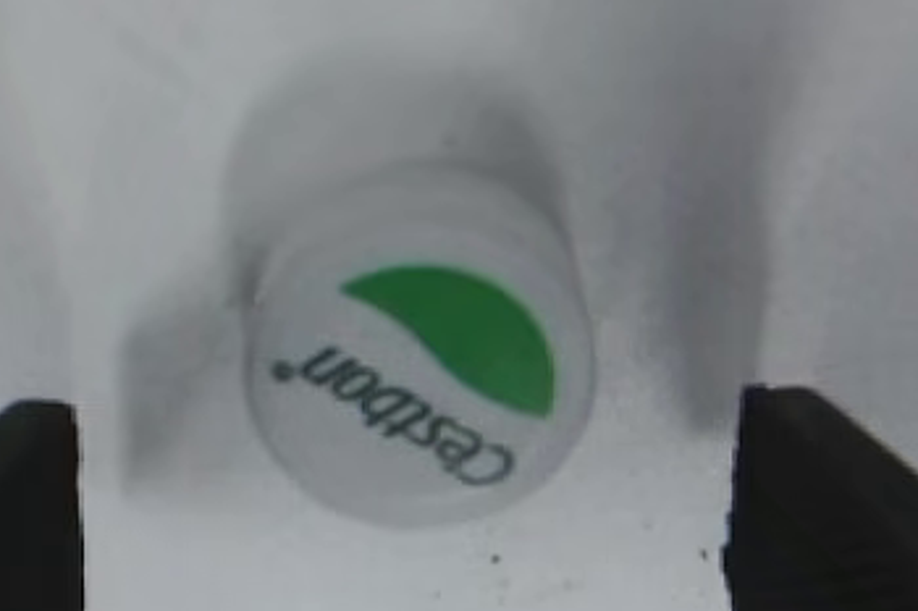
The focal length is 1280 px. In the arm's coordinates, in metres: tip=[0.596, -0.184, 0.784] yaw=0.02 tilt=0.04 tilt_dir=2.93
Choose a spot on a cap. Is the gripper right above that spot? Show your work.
Cap: at (415, 336)
Where the gripper would land: (413, 495)
Error right in the image: about -0.001 m
Error up in the image: about 0.021 m
Image right, in the arm's axes = (cos(yaw), sin(yaw)) = (cos(0.02), sin(0.02)) = (1.000, 0.020)
Image up, in the arm's axes = (-sin(yaw), cos(yaw)) = (-0.020, 1.000)
Move = error right * image right + error up * image up = -0.001 * (1.000, 0.020) + 0.021 * (-0.020, 1.000) = (-0.001, 0.021) m
New position = tip + move = (0.596, -0.184) + (-0.001, 0.021) = (0.595, -0.163) m
Distance to move = sqrt((-0.001)^2 + 0.021^2) = 0.021 m
Lined up (within 0.02 m)? 0.021 >= 0.02, so no
